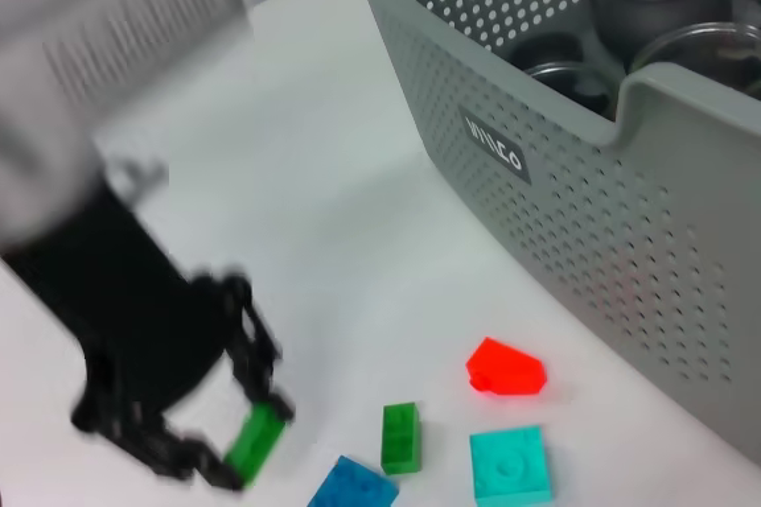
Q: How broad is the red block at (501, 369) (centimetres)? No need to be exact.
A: ~2 centimetres.
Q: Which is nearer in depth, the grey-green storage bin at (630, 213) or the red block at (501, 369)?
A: The grey-green storage bin.
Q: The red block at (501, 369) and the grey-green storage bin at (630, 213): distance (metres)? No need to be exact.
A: ~0.13 metres.
